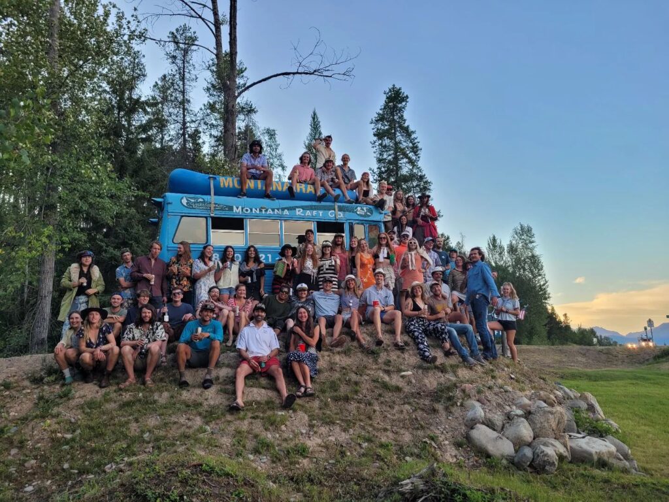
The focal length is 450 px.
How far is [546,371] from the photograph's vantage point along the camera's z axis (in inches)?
874

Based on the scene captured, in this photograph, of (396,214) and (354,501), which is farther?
(396,214)

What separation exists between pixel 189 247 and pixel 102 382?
344 cm

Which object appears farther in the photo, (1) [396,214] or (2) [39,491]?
(1) [396,214]

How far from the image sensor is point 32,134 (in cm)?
671

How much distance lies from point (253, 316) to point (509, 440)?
16.8 ft

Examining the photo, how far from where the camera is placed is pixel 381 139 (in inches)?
1591

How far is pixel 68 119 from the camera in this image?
15.0 meters

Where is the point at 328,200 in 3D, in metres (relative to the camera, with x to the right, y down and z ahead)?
(-0.16, -1.41, 12.78)

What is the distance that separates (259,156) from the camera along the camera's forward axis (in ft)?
40.3

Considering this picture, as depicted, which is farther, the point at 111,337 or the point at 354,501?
the point at 111,337

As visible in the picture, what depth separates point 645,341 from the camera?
3434cm

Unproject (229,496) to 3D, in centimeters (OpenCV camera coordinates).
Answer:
(-120, 282, 519)

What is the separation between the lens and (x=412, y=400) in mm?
8867

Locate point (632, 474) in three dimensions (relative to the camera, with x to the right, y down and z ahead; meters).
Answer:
(5.10, 3.84, 7.75)

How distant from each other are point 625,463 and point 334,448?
5.34 m

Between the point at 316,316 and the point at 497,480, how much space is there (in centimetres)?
471

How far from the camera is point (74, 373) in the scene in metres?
8.13

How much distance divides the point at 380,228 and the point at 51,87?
11381 millimetres

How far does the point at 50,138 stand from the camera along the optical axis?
6.54 m

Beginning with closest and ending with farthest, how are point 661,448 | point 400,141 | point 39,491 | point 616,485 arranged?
point 39,491 < point 616,485 < point 661,448 < point 400,141

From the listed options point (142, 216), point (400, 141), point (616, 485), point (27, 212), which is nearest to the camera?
point (616, 485)

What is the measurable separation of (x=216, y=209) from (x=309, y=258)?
104 inches
